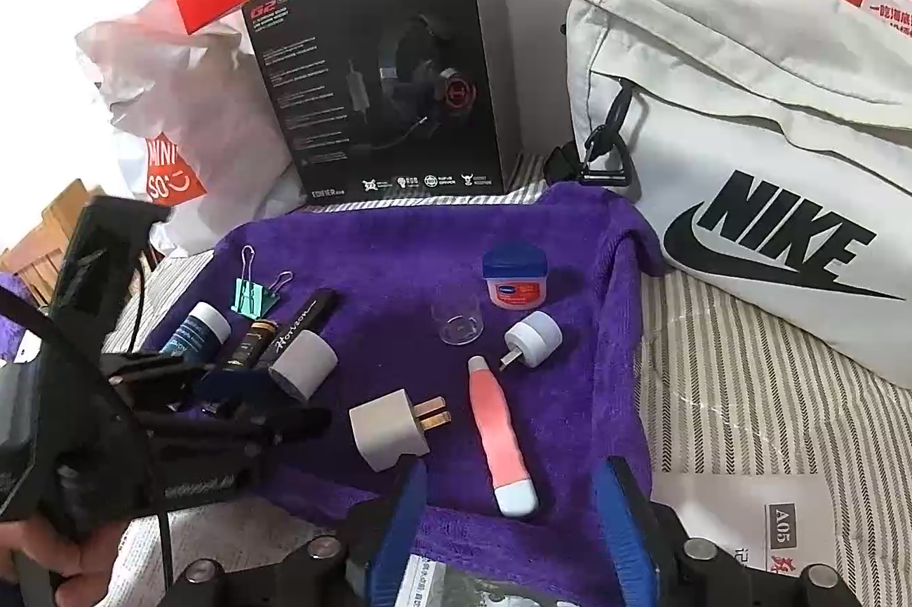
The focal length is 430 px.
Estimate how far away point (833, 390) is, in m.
0.198
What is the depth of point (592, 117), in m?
0.231
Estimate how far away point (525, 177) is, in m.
0.381
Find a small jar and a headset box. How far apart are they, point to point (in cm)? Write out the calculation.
Small jar: at (516, 266), depth: about 23.2 cm
Headset box: at (384, 54), depth: about 26.7 cm
Gap across the image: about 21.4 cm
Depth gap = 26.7 - 23.2 = 3.5 cm
Distance = sqrt(gap across the image^2 + depth gap^2) = sqrt(21.4^2 + 3.5^2) = 21.7 cm
